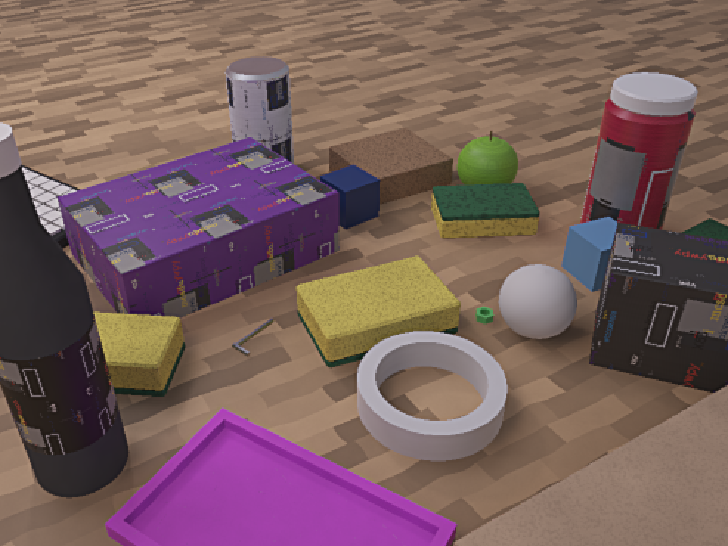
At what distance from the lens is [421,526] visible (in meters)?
0.417

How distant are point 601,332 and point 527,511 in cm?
17.3

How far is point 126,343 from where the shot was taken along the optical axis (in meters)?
0.502

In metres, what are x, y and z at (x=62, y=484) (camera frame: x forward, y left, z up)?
(0.423, 0.185, -0.130)

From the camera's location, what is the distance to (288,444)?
17.92 inches

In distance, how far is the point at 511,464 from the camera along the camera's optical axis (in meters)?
0.462

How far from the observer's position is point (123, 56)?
112.0cm

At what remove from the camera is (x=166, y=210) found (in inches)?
23.40

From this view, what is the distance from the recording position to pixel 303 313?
0.560 meters

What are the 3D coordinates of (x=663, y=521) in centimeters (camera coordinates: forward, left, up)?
(39.1, -15.6, -13.0)

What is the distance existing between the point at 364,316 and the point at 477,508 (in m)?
0.161

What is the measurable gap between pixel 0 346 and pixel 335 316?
24.2cm

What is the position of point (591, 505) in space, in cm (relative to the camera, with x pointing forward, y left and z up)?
(39.8, -12.1, -12.5)

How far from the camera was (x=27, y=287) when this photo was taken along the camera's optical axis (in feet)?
1.140

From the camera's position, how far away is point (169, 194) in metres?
0.618

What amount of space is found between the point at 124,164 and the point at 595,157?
20.03 inches
